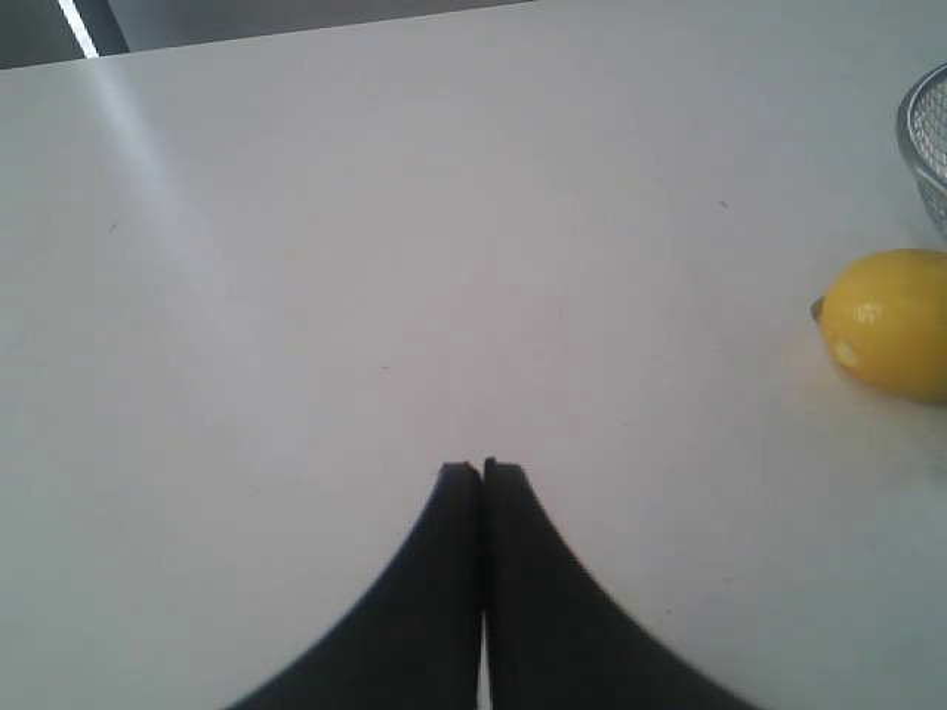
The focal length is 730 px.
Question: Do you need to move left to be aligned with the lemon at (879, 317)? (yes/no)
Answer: No.

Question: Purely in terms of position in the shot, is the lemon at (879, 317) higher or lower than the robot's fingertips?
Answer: Higher.

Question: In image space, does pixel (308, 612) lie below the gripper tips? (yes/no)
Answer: Yes.

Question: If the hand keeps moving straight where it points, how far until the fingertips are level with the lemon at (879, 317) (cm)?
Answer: Roughly 14.6 cm.

